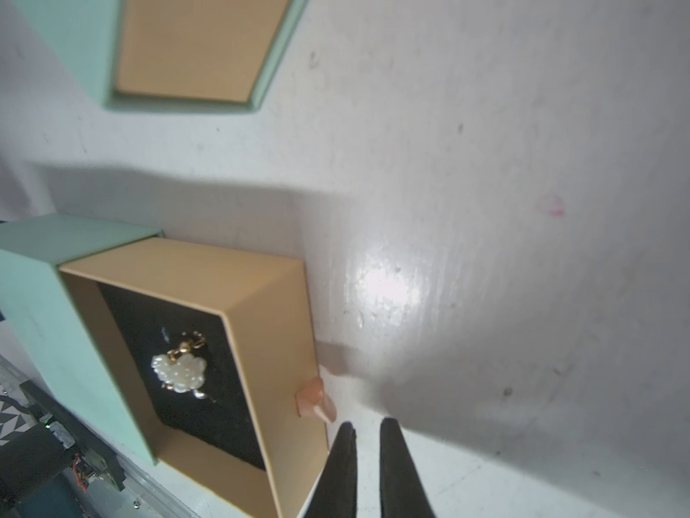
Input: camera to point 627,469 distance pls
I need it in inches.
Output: Looks like 2.7 inches.
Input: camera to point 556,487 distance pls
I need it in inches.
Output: Looks like 3.0 inches.
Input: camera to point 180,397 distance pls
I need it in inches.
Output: Looks like 5.0 inches.
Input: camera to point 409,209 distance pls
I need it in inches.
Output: Looks like 2.7 inches.
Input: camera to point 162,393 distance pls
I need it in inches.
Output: Looks like 5.2 inches.
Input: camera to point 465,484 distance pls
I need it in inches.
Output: Looks like 3.6 inches.
